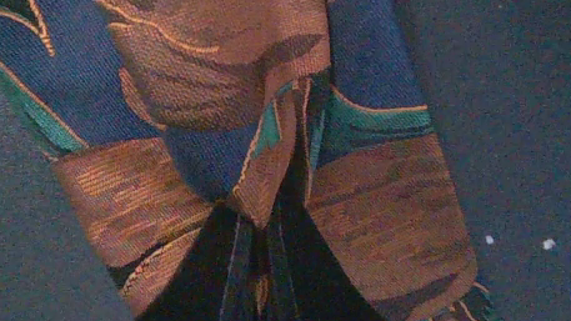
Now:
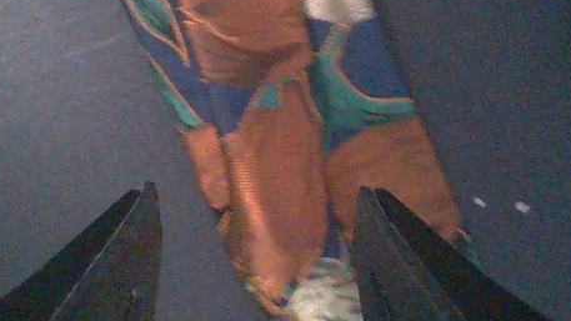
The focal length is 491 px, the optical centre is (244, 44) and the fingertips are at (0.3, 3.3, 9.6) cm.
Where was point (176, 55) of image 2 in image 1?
[27, 37]
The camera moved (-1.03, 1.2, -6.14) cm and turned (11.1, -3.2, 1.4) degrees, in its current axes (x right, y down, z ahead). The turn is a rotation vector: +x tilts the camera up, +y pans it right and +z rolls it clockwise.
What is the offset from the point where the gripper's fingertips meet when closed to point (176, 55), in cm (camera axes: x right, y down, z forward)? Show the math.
Same point in image 1: (27, 37)
Lens distortion: small
Corrected for the turn = (27, 37) rotated by (-11.1, 3.2, -1.4) degrees = (57, 137)
Disparity in x = 57 - 176 = -119 px
Pixels from centre = 57 - 244 = -187 px
Depth = (focal length * move right - pixels from centre * move ahead) / disparity = (491 * (-1.03) - (-187) * (-6.14)) / (-119) = (-505.73 - 1148.18) / (-119) = -1653.91 / (-119) = 13.9 cm
Right of the camera = (x - centre x) * depth / focal length = (176 - 244) * 13.9 / 491 = -1.9 cm
Down from the camera = (y - centre y) * depth / focal length = (55 - 44) * 13.9 / 491 = 0.3 cm
From the fingertips = (right, down, depth) - fingertips = (-1.9, 0.3, 13.9) - (0.3, 3.3, 9.6) = (-2.2, -3.0, 4.3) cm
Between the fingers? no
